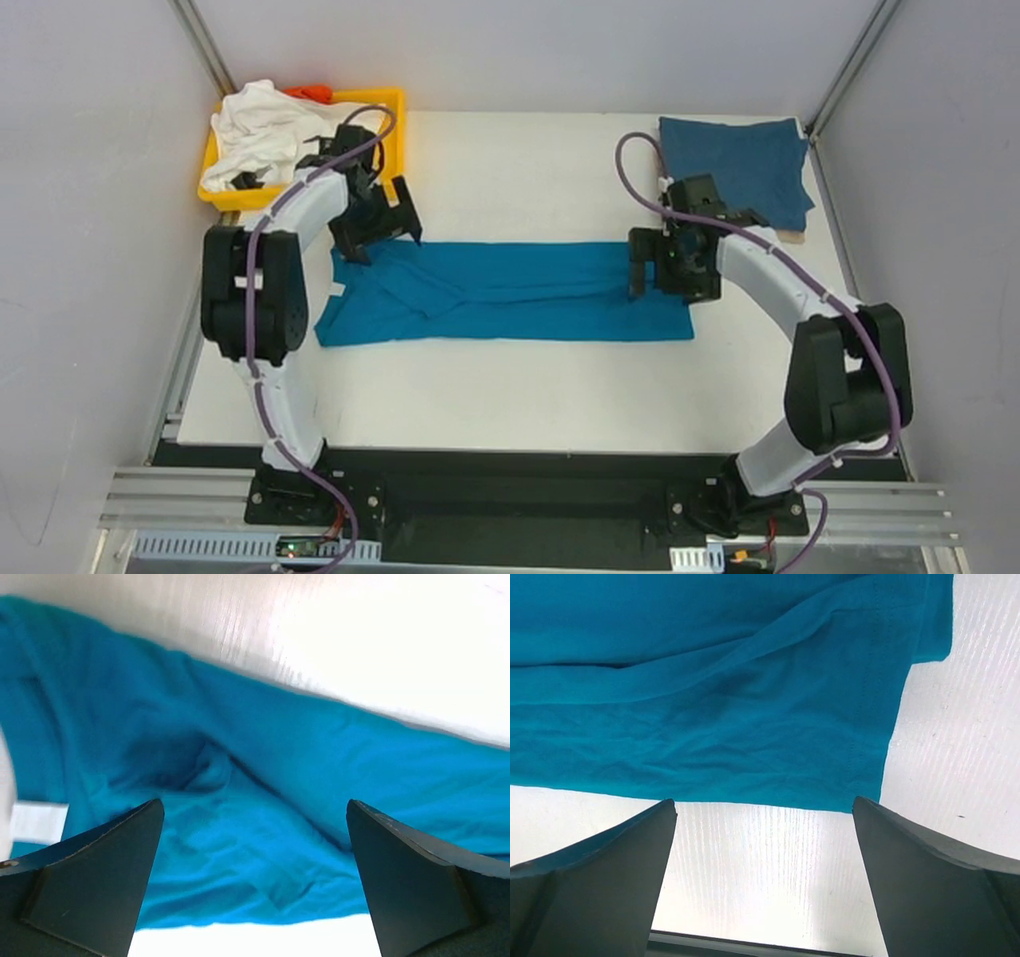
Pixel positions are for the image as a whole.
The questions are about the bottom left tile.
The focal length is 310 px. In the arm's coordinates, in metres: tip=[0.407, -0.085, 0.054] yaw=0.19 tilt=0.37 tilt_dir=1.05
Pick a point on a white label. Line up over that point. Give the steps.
White label: at (36, 819)
Spot straight below the gripper: (240, 767)
Gap right in the image ≈ -0.110 m
Gap up in the image ≈ -0.014 m
Image right, in the arm's axes = (cos(yaw), sin(yaw)) = (cos(0.19), sin(0.19)) = (0.982, 0.189)
Image up, in the arm's axes = (-sin(yaw), cos(yaw)) = (-0.189, 0.982)
Move = gap right × image right + gap up × image up = -0.110 × (0.982, 0.189) + (-0.014) × (-0.189, 0.982) = (-0.105, -0.035) m
Goal = tip + move = (0.407, -0.085) + (-0.105, -0.035) = (0.302, -0.120) m
Length of the move = √((-0.105)² + (-0.035)²) = 0.111 m
Lined up already (within 0.02 m)? 0.111 ≥ 0.02, so no
